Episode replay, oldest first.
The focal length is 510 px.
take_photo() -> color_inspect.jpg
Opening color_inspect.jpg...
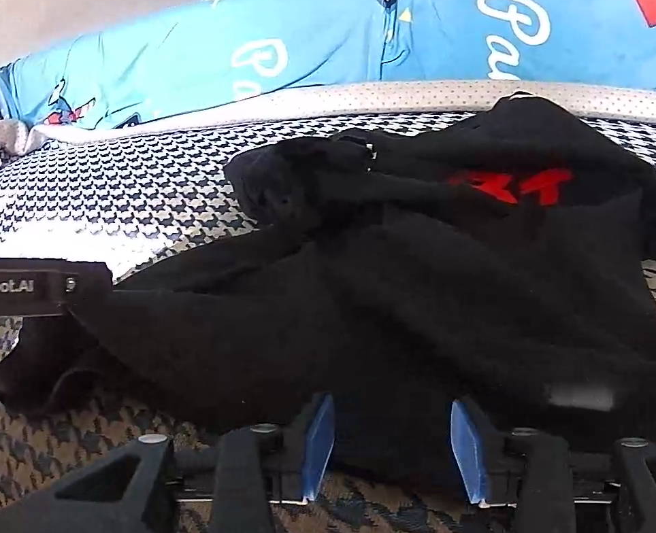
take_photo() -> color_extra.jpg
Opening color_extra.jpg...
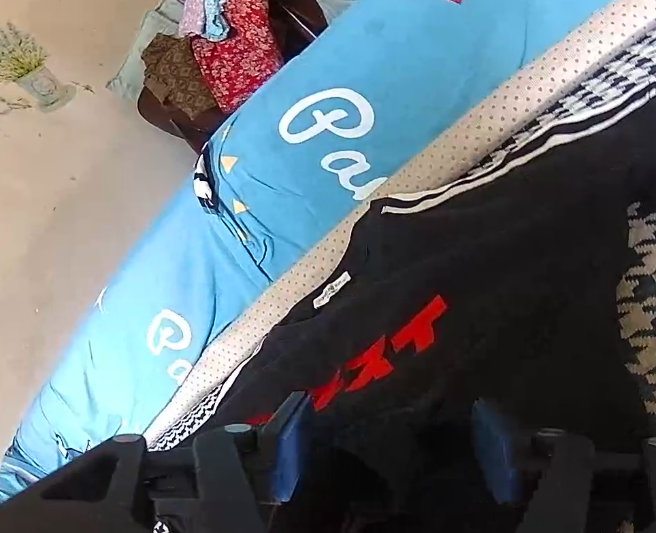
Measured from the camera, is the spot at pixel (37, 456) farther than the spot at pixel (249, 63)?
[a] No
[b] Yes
[a] No
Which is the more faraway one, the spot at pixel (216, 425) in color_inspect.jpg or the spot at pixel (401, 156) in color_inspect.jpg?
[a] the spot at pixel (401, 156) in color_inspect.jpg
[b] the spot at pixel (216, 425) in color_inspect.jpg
[a] the spot at pixel (401, 156) in color_inspect.jpg
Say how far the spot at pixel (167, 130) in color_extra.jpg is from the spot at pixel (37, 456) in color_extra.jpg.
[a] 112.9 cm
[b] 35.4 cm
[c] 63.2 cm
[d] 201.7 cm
[a] 112.9 cm
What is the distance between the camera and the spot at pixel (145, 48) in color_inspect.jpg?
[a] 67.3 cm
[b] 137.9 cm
[a] 67.3 cm
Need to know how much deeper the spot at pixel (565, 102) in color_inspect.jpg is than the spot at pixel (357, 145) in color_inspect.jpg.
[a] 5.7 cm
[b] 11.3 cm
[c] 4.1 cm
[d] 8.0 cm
[b] 11.3 cm
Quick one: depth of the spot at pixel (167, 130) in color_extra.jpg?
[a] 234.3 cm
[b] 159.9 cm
[b] 159.9 cm
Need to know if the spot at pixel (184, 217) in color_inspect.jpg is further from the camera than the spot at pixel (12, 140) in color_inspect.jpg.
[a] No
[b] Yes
[a] No
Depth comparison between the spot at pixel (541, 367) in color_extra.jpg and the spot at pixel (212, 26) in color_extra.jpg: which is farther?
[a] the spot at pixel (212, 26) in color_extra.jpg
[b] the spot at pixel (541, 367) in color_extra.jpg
[a] the spot at pixel (212, 26) in color_extra.jpg
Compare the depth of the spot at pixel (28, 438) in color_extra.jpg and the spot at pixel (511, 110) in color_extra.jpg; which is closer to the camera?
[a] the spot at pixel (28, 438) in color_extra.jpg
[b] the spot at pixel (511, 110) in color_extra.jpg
[b] the spot at pixel (511, 110) in color_extra.jpg
